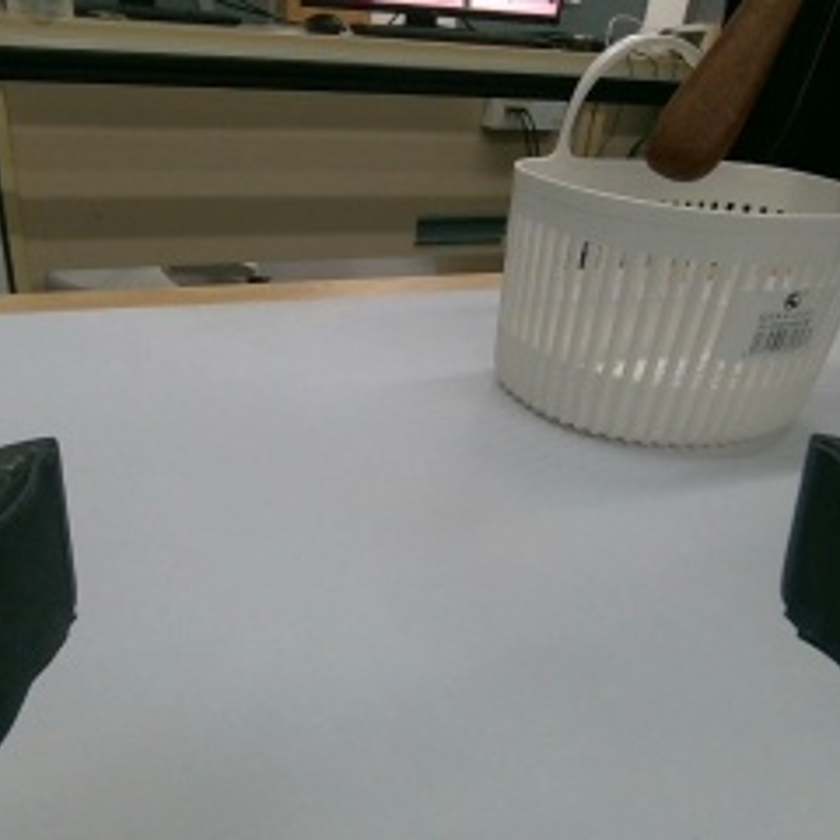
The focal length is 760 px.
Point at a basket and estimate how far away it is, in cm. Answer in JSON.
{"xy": [680, 285], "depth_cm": 28.4}
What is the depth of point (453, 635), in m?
0.216
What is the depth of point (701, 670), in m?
0.209
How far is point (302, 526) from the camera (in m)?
0.258
